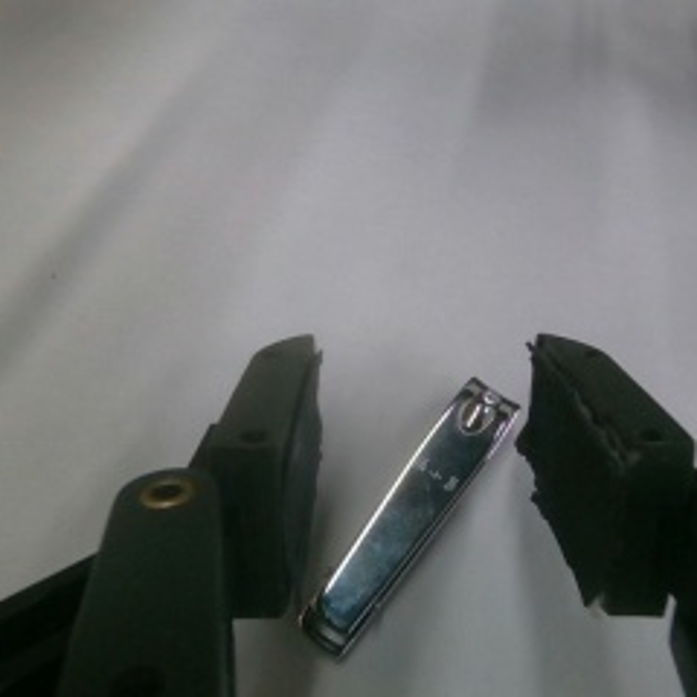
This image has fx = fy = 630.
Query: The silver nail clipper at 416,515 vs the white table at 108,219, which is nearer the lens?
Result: the silver nail clipper
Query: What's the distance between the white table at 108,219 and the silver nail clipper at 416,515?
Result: around 0.098 m
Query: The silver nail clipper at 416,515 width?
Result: around 0.011 m
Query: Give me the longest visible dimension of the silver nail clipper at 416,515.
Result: around 0.057 m
